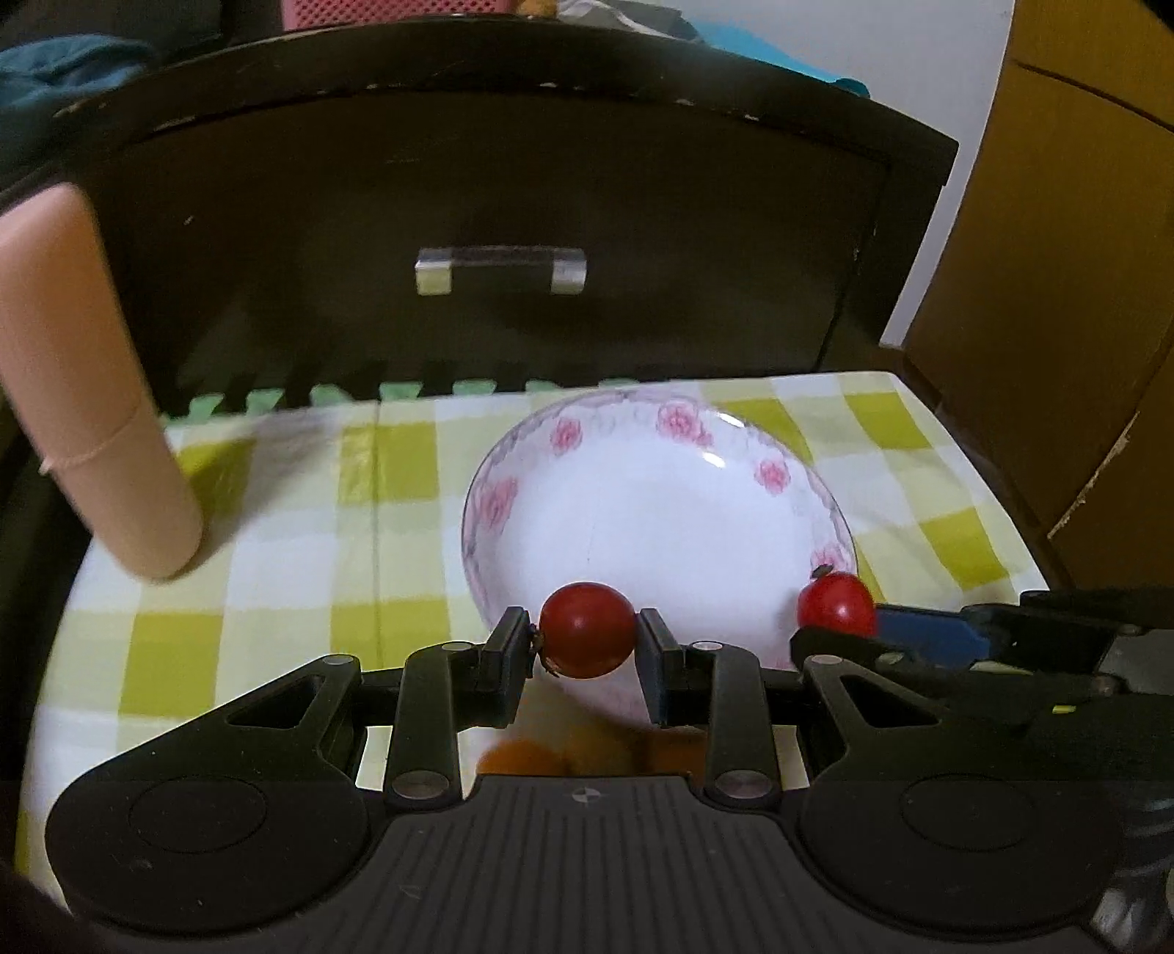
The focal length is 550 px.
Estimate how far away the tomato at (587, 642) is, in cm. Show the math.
Real size ≈ 2.7 cm
Edge pixels: (587, 582), (587, 679)
Apparent size = 679 − 582 = 97 px
Distance from the camera = focal length × real size / apparent size = 550 × 2.7 / 97 = 15.3 cm
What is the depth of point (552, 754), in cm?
17.6
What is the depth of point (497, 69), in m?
0.19
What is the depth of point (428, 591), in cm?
23.5
